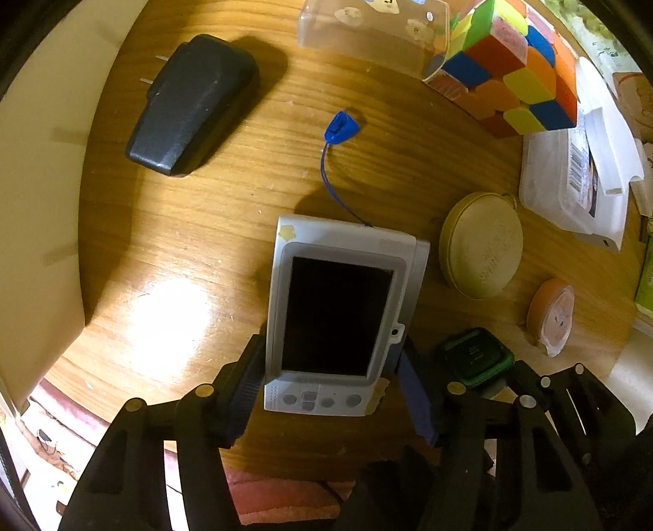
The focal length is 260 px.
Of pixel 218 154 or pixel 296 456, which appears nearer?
pixel 218 154

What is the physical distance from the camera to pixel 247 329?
0.114 m

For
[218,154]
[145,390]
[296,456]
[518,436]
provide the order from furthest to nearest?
[296,456] > [145,390] > [218,154] > [518,436]

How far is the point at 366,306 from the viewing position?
3.59 inches

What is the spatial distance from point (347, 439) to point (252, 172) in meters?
0.165

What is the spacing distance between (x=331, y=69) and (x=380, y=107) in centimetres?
2.8

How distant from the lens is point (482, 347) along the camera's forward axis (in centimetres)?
10.9

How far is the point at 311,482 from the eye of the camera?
0.155m

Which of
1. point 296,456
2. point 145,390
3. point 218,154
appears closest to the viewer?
point 218,154

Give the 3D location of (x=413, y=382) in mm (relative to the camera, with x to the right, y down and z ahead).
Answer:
(32, 43, 83)

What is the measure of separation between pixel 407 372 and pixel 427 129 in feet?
0.346

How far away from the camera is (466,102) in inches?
3.40

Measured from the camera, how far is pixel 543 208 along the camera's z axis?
95mm

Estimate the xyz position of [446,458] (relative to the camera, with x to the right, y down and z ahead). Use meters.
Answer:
(0.031, 0.049, 0.046)

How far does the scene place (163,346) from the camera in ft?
0.365

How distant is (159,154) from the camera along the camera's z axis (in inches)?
2.80

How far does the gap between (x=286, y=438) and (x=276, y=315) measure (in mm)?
104

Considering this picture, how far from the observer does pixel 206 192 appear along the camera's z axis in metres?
0.096

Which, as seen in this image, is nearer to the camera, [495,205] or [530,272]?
[495,205]

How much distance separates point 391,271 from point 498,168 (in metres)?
0.089

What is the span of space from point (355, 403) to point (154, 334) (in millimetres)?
107

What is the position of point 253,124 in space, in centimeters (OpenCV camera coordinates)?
(-3.0, -5.8, 9.1)
